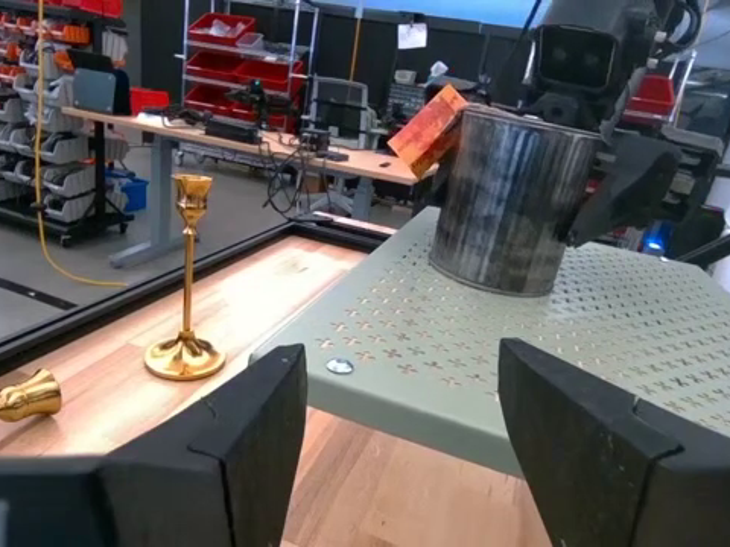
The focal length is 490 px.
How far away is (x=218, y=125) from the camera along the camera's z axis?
2464 mm

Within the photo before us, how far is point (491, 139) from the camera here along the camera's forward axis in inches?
10.16

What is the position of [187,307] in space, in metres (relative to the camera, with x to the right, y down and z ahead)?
(-0.152, 0.029, 0.419)

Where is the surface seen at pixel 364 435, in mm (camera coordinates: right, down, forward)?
(-1, 125, 377)

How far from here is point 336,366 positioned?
6.83 inches

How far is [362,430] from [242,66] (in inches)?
137.92

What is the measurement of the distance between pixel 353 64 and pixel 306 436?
3.81 meters

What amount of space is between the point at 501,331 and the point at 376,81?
12.748ft

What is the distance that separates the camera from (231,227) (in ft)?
10.75

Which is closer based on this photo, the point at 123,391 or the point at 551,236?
the point at 551,236

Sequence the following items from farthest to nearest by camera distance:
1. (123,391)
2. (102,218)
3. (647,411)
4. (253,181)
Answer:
(253,181) > (102,218) > (123,391) > (647,411)

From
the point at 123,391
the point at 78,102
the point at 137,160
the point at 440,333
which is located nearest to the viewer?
the point at 440,333

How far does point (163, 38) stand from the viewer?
3.08 metres

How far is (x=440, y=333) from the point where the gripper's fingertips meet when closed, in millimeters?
105

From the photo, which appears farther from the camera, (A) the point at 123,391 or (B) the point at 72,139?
(B) the point at 72,139

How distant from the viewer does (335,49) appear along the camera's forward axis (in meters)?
3.79

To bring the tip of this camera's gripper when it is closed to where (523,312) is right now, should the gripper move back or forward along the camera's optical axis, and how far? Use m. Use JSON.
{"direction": "forward", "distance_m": 0.140}

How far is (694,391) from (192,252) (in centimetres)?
35.1

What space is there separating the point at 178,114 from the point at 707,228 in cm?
348.2

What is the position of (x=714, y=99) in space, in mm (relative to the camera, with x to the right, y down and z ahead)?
(2563, -1279, 3610)

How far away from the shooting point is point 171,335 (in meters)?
0.47

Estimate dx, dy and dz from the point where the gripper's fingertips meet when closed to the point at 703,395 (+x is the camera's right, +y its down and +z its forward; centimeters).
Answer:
(12.5, 2.9, 8.5)

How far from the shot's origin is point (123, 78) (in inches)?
98.77

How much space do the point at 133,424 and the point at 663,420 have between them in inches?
14.12

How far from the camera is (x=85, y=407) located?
1.162 feet

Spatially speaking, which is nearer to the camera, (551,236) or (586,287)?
(551,236)

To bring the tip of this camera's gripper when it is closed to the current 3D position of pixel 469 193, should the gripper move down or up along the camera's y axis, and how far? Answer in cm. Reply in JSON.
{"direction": "up", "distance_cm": 6.4}
